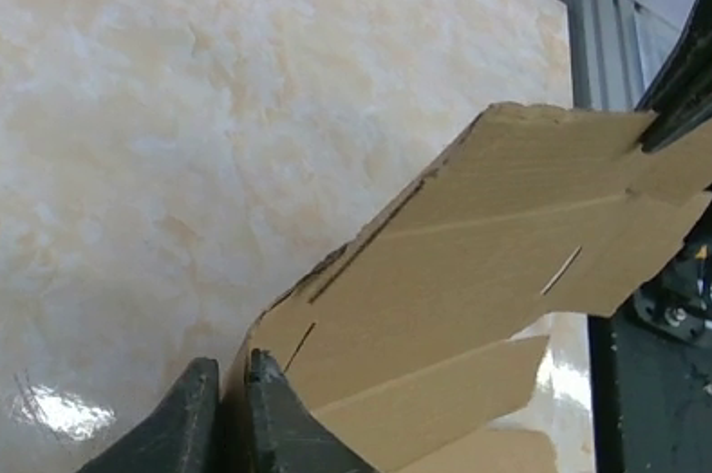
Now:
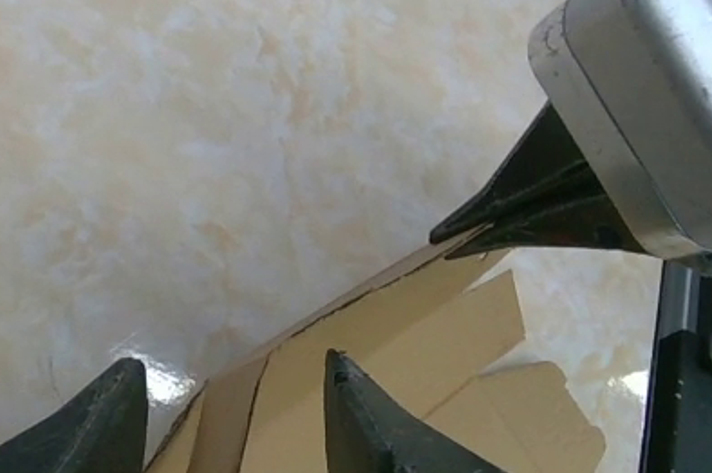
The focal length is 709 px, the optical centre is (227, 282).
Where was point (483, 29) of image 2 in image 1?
[395, 20]
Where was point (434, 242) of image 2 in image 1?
moved
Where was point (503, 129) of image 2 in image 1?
[427, 112]
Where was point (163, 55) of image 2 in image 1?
[99, 52]
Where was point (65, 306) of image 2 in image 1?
[35, 313]
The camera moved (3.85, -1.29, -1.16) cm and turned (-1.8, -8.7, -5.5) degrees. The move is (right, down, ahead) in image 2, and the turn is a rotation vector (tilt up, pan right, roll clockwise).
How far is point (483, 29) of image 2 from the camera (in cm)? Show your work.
Match in image 1: (395, 20)
Lens distortion: small
Corrected for the turn = (395, 20) rotated by (1.8, 8.7, 5.5) degrees = (544, 4)
Disparity in x = 544 - 483 = 61 px
Pixels from centre = 544 - 227 = 317 px
Depth = (focal length * move right - pixels from centre * move ahead) / disparity = (709 * 3.85 - 317 * (-1.16)) / 61 = (2729.65 - (-367.72)) / 61 = 3097.37 / 61 = 50.8 cm
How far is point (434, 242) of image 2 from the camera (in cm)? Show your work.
Match in image 1: it moved, so can't triangulate
Depth ≈ 24.7 cm
